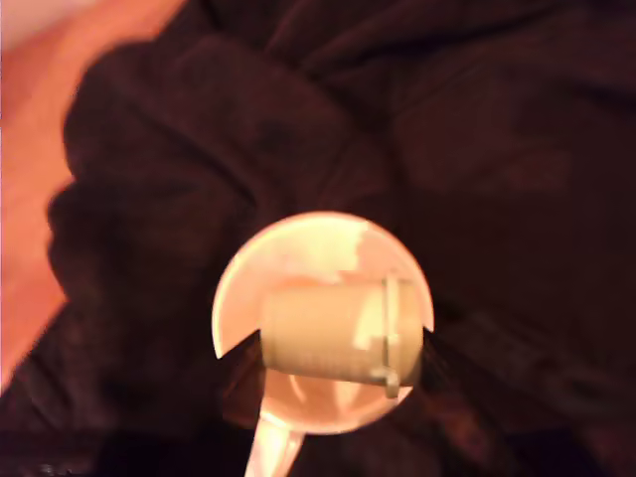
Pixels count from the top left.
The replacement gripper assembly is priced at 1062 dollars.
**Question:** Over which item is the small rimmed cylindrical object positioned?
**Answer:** A round cup with a handle

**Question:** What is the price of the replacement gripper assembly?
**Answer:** The replacement gripper assembly is priced at 1062 dollars.

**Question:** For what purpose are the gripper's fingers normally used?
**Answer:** They are normally used to grasp and hold objects.

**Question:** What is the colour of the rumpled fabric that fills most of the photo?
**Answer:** Very dark brown or black

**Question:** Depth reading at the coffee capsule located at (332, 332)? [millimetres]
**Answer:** 107mm

